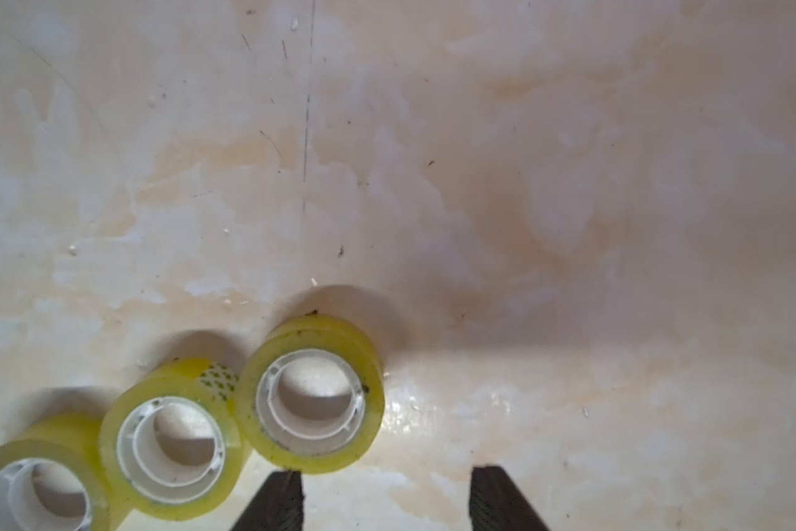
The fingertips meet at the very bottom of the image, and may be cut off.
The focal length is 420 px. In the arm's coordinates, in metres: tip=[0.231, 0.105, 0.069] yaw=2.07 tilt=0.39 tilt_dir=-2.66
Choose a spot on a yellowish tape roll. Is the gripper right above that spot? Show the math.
Yellowish tape roll: at (312, 434)
Spot straight below the gripper: (378, 413)
Offset right in the image ≈ -0.023 m
Offset up in the image ≈ -0.009 m
Image right, in the arm's axes = (cos(yaw), sin(yaw)) = (cos(2.07), sin(2.07)) = (-0.479, 0.878)
Image up, in the arm's axes = (-sin(yaw), cos(yaw)) = (-0.878, -0.479)
Move = offset right * image right + offset up * image up = -0.023 * (-0.479, 0.878) + (-0.009) * (-0.878, -0.479) = (0.019, -0.016) m
Goal = tip + move = (0.231, 0.105) + (0.019, -0.016) = (0.250, 0.089) m
Distance to move = sqrt(0.019^2 + (-0.016)^2) = 0.025 m
Lined up (within 0.02 m)? 0.025 >= 0.02, so no
